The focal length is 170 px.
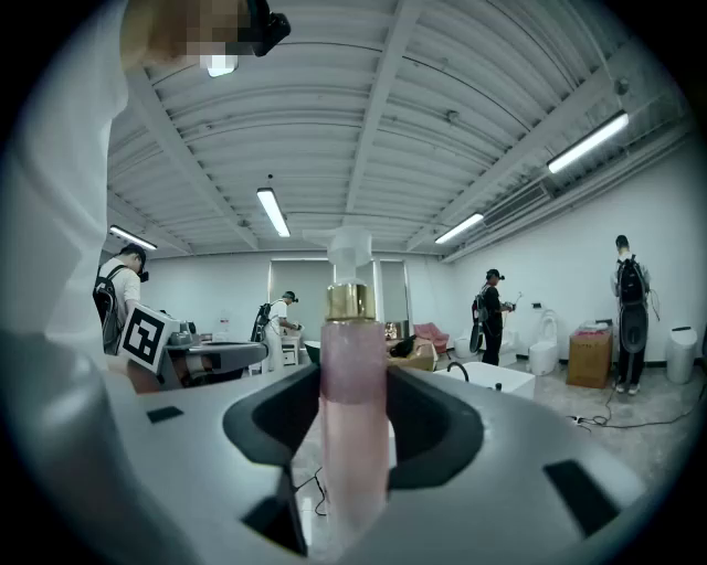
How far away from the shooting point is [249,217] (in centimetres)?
255.9

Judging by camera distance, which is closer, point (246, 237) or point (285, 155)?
point (285, 155)

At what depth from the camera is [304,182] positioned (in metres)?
1.99

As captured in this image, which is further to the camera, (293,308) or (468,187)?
(293,308)

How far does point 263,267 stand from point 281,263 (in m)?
0.43

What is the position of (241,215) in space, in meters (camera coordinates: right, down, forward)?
(-2.029, -1.088, 2.454)

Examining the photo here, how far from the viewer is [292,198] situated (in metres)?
2.26

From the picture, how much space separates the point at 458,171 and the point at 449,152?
390 millimetres

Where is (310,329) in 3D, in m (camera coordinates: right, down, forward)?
(-1.059, 1.176, 3.608)

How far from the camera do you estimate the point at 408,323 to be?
13.512 feet

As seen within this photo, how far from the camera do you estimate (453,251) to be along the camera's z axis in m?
4.40

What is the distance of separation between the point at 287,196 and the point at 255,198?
0.50 metres

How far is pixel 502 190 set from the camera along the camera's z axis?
6.554 ft

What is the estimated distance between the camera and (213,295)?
10.202 feet

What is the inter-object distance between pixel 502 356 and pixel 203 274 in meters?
6.51

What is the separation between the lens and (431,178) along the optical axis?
1989 millimetres

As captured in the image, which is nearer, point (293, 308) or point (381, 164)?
point (381, 164)

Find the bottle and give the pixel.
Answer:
(357, 407)
